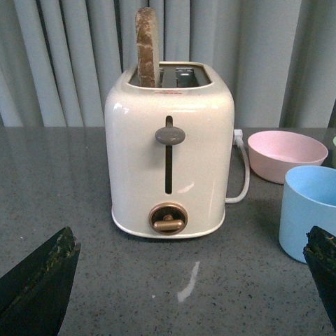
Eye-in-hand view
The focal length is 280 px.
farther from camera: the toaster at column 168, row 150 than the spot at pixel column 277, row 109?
nope
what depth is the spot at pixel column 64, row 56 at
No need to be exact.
54 cm
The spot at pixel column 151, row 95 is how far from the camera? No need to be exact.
24 cm
